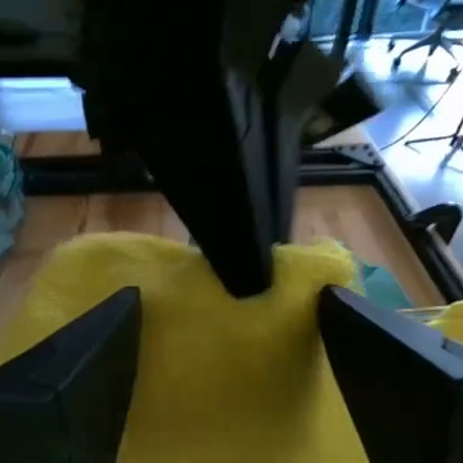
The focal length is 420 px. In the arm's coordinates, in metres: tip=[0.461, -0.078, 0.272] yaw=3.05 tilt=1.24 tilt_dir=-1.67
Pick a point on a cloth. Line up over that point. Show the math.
Cloth: at (238, 403)
Going straight down, the gripper lands at: (236, 317)
Offset right in the picture ≈ 0.001 m
Offset up in the picture ≈ -0.015 m
Picture right, in the arm's axes = (cos(yaw), sin(yaw)) = (cos(3.05), sin(3.05)) = (-0.996, 0.091)
Picture up, in the arm's axes = (-sin(yaw), cos(yaw)) = (-0.091, -0.996)
Move = offset right * picture right + offset up * picture up = 0.001 * (-0.996, 0.091) + (-0.015) * (-0.091, -0.996) = (0.000, 0.015) m
New position = tip + move = (0.461, -0.078) + (0.000, 0.015) = (0.461, -0.063) m
Distance to move = sqrt(0.000^2 + 0.015^2) = 0.015 m
Lined up before the move (within 0.02 m)? 0.015 < 0.02, so yes
